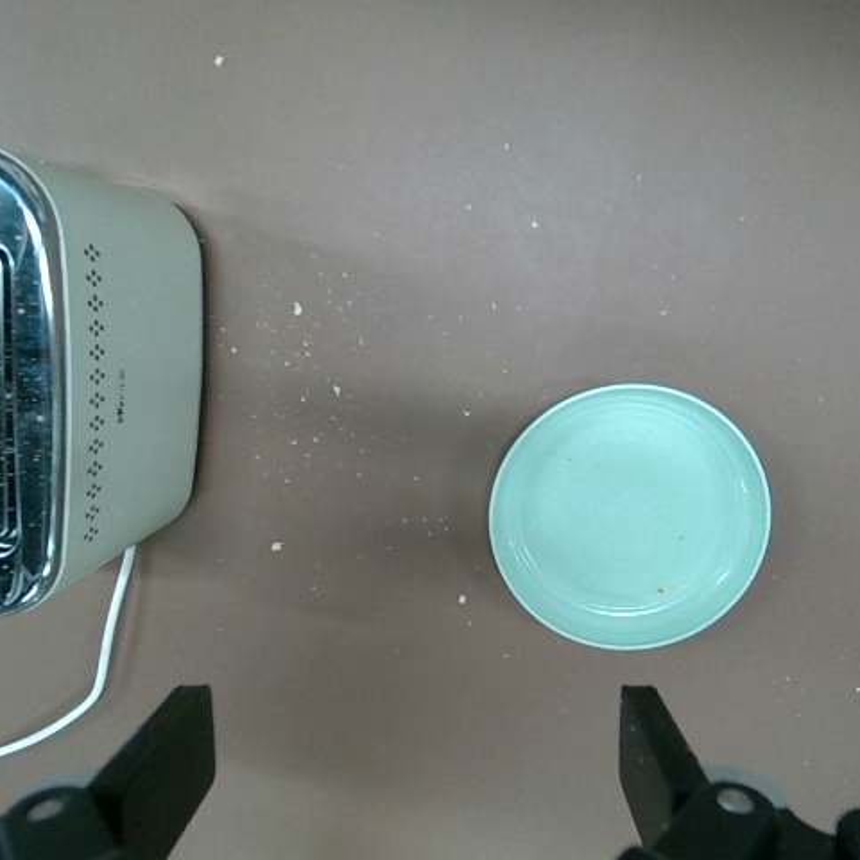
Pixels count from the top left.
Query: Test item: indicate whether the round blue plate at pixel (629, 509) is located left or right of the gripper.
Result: I'm going with right.
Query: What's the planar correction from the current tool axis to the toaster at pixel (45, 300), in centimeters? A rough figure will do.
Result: You'd move 19 centimeters to the left and 11 centimeters up.
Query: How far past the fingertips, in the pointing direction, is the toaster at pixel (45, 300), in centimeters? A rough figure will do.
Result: 18 centimeters or so.
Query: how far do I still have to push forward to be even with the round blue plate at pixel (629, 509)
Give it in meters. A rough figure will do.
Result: 0.35 meters in the pointing direction.
